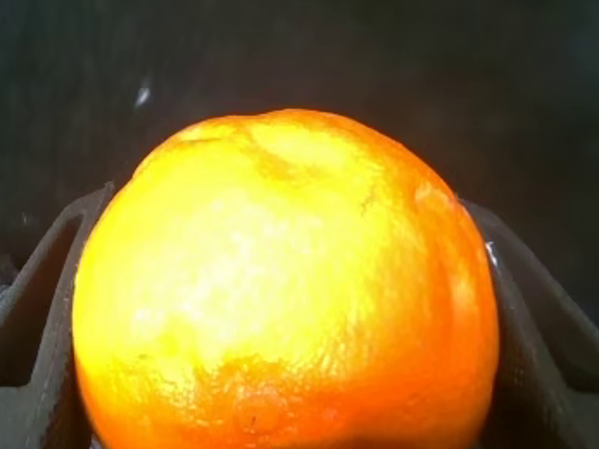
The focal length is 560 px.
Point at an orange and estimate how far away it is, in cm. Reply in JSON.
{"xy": [283, 316], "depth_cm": 6.8}
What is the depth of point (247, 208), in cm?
7.3
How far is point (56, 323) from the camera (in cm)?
8.7
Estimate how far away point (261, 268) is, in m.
0.07
